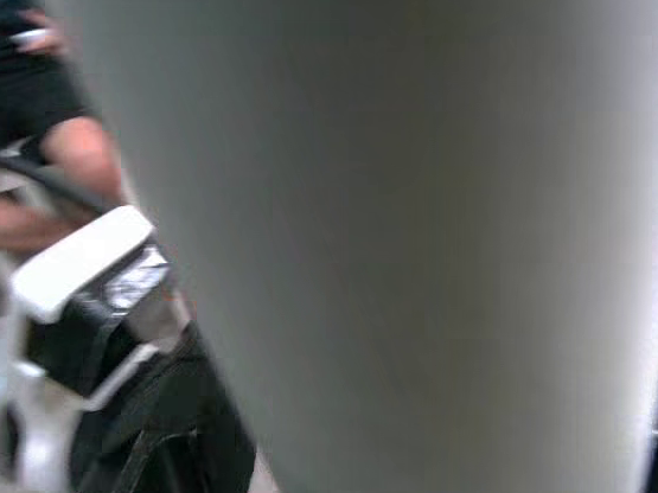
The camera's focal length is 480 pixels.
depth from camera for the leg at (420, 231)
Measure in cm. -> It's roughly 4cm from the lens.
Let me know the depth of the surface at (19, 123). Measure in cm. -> Looks like 94cm.
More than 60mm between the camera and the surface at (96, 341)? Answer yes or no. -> yes
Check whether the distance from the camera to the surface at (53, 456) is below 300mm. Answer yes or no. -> yes
